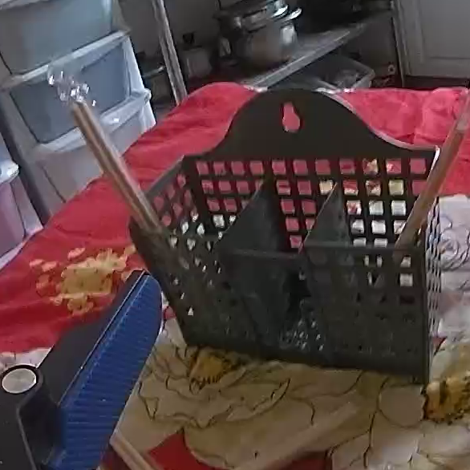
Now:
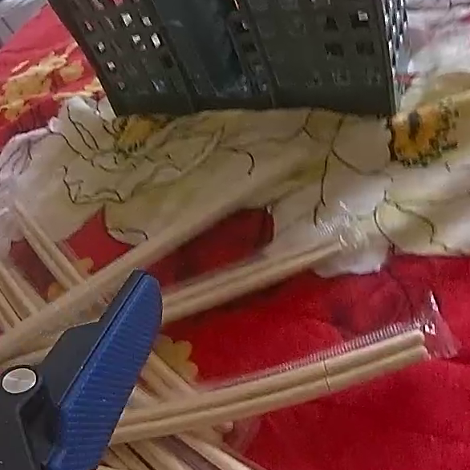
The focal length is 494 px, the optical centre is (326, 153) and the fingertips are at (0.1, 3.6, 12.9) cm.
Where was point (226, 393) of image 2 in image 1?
out of view
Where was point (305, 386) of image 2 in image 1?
out of view
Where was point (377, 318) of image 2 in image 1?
out of view
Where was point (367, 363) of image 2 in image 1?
out of view
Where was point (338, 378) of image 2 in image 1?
out of view
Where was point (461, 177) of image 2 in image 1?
out of view
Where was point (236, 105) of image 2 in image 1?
[298, 360]
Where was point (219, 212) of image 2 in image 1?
[292, 455]
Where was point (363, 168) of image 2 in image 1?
[402, 423]
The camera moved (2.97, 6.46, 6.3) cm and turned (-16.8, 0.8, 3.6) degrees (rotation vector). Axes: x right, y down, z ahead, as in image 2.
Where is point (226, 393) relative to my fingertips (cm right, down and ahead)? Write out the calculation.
Same point in image 1: out of view, so can't triangulate
Depth ≈ 14.2 cm
Right of the camera ≈ -3.2 cm
Down from the camera ≈ 7.7 cm
From the fingertips = (right, down, depth) − fingertips = (-3.2, 7.7, 14.2) − (0.1, 3.6, 12.9) = (-3.3, 4.1, 1.3) cm
Between the fingers? no
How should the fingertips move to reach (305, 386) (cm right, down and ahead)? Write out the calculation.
Same point in image 1: out of view, so can't triangulate
Depth ≈ 14.0 cm
Right of the camera ≈ -0.6 cm
Down from the camera ≈ 7.2 cm
From the fingertips = (right, down, depth) − fingertips = (-0.6, 7.2, 14.0) − (0.1, 3.6, 12.9) = (-0.7, 3.6, 1.1) cm
Between the fingers? no
